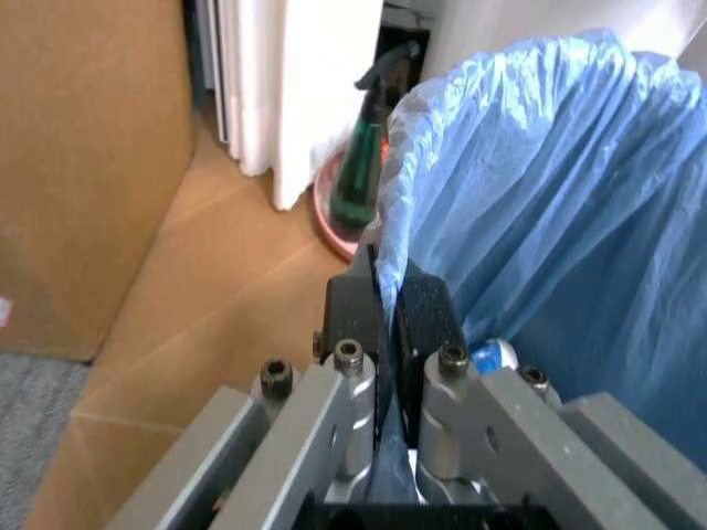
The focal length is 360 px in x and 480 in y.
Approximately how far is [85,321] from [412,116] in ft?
1.417

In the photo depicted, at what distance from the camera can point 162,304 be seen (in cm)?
47.0

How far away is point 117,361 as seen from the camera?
43.0 centimetres

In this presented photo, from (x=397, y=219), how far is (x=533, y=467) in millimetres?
64

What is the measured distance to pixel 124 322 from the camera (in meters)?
0.453

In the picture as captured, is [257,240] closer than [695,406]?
No

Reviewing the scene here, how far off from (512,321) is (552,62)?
0.150m

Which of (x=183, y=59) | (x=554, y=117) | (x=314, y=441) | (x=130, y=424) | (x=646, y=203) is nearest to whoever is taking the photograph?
(x=314, y=441)

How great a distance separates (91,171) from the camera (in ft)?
1.244

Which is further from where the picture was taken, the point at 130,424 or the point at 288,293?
the point at 288,293

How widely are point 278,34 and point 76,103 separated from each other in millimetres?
221

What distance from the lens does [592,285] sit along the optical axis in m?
0.228

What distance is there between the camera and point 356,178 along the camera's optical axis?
1.637ft

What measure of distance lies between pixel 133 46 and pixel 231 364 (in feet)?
0.996

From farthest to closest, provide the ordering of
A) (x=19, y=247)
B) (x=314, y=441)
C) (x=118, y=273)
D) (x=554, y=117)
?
1. (x=118, y=273)
2. (x=19, y=247)
3. (x=554, y=117)
4. (x=314, y=441)

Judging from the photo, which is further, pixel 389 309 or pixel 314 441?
pixel 389 309

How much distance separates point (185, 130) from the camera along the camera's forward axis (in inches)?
22.12

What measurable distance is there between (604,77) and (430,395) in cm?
15.2

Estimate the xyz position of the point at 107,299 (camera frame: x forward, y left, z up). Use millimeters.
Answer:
(437, 298, -30)

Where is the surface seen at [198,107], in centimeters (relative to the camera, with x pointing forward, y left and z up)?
(65.4, 27.9, 21.9)

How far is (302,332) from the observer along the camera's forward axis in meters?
0.482

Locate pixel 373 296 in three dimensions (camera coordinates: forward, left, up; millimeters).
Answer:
(107, -7, -7)

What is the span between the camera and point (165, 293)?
477mm
